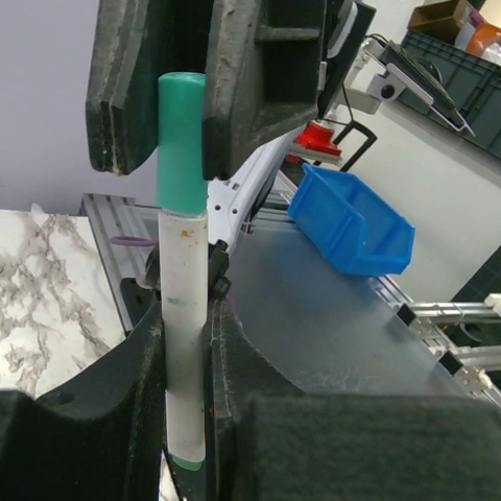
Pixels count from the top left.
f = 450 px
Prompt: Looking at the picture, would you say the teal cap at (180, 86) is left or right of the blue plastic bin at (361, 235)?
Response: left

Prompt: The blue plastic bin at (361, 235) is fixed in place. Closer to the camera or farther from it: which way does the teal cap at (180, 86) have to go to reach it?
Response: farther

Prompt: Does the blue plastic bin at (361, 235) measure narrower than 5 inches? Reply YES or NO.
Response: NO

